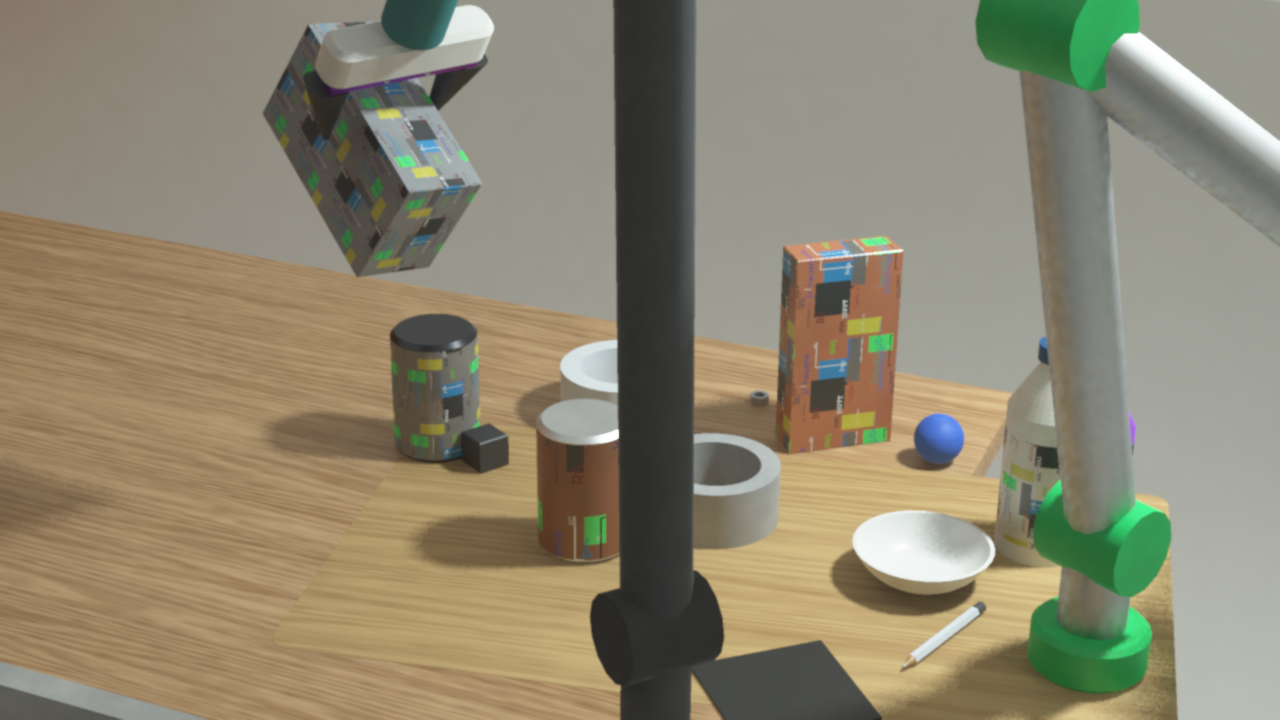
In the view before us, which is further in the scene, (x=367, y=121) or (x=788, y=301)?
(x=788, y=301)

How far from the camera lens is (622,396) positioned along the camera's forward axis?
1143mm

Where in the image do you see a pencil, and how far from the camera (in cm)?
[945,634], 144.8 cm

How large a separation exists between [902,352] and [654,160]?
7.898 ft

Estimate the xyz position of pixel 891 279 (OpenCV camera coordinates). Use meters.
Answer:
(0.211, -0.068, 1.676)

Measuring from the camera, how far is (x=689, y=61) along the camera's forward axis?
1.065 meters

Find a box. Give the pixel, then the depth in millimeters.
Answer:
(374, 165), 1451 millimeters

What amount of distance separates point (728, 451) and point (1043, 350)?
0.914 feet

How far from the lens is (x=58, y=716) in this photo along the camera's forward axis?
1.186m

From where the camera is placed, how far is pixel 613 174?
426.1 centimetres

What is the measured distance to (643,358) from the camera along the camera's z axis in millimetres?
1123

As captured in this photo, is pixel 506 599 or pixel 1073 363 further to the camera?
pixel 506 599

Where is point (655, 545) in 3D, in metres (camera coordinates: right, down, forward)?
(0.009, 0.108, 1.169)

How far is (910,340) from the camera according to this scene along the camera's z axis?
348.6cm

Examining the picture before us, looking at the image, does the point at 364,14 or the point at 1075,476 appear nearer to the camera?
the point at 1075,476

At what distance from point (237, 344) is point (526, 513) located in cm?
44.1

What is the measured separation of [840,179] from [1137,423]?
1.211 metres

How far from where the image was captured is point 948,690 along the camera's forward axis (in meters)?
1.396

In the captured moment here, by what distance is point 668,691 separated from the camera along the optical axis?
1.211m
